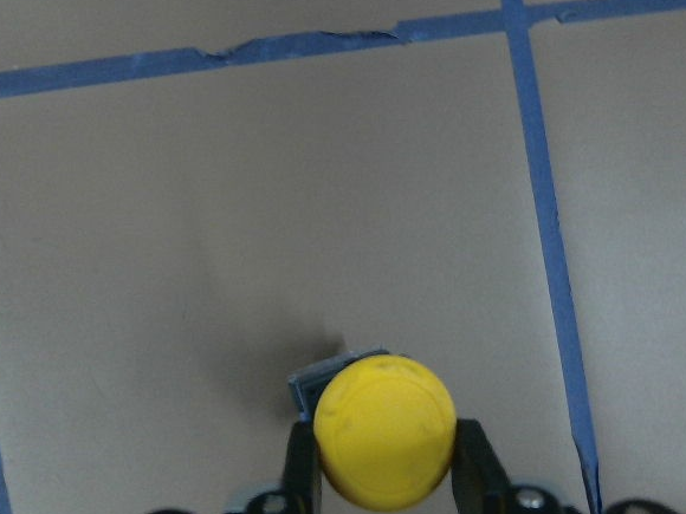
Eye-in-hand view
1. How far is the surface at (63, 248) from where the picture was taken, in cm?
About 21.4 cm
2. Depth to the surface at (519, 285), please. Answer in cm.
About 23.6 cm
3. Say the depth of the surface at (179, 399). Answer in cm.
About 22.0 cm
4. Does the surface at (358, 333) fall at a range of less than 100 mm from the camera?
No
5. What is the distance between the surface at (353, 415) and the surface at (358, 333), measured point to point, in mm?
About 83 mm
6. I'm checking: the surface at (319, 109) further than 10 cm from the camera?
Yes
